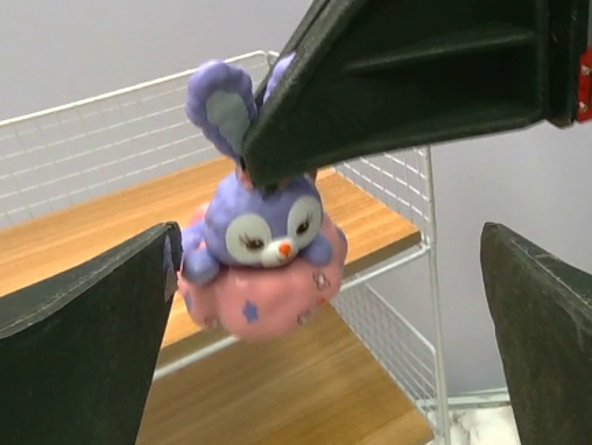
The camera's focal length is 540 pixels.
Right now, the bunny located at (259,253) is 2.0 centimeters from the gripper tips.
